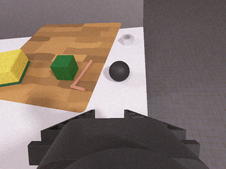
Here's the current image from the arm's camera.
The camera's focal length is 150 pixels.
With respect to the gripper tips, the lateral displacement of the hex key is 51 mm left.
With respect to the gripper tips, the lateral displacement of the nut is 48 mm right.
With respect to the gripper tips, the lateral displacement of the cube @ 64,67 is 75 mm left.
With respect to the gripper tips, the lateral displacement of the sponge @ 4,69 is 196 mm left.
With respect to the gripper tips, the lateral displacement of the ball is 21 mm right.
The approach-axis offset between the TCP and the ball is 107 mm.
